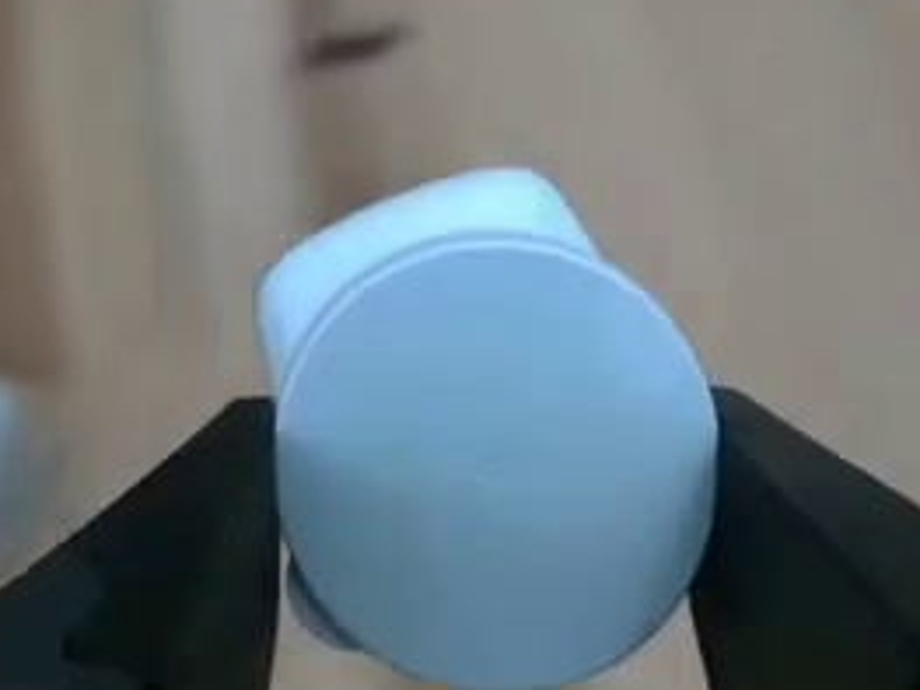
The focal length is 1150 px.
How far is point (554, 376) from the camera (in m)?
0.096
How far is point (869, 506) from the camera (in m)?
0.079
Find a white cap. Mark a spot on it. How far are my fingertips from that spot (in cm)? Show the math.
Where the fingertips would meet: at (461, 453), depth ≈ 10.9 cm
White cap: at (494, 411), depth ≈ 9.7 cm
Ahead = object depth − fingertip depth = 9.7 − 10.9 = -1.2 cm
Right of the fingertips ≈ 0.2 cm
Down from the fingertips ≈ -0.6 cm
Distance = √(ahead² + right² + down²) = √((-1.2)² + 0.2² + (-0.6)²) = 1.4 cm
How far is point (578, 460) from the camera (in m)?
0.097
